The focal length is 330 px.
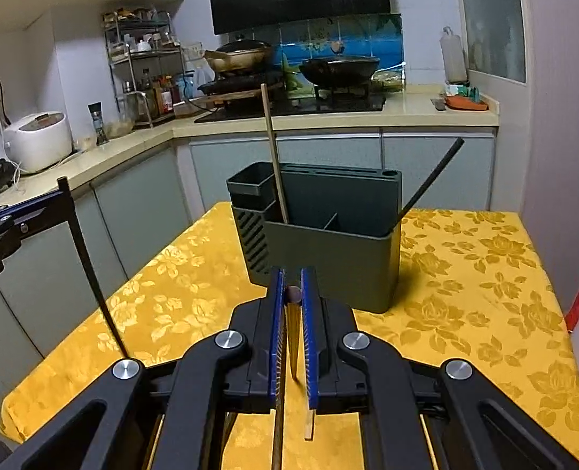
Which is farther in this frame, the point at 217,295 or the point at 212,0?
the point at 212,0

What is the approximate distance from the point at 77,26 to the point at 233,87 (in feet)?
2.643

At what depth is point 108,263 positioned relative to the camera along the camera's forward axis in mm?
970

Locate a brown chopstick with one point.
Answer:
[294,296]

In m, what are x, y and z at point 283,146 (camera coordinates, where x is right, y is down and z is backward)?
(-0.020, -0.304, -1.109)

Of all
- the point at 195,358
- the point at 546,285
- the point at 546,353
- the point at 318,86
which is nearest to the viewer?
the point at 195,358

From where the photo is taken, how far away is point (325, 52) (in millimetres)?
1385

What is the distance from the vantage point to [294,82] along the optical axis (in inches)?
59.46

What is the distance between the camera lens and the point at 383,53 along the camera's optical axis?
130.8 centimetres

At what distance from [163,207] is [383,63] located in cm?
116.7

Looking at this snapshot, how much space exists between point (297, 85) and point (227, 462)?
5.217 feet

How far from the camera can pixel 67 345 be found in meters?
0.383

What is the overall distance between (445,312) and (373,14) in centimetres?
128.1

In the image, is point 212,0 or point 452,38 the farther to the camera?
point 212,0

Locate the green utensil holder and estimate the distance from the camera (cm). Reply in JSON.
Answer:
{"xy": [333, 258], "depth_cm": 38.6}

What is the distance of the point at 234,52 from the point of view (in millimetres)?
1152

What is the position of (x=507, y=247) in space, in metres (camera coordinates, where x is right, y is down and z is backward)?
(0.357, 0.031, -0.456)

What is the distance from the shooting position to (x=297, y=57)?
143.6 centimetres

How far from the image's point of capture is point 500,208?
87.2 centimetres
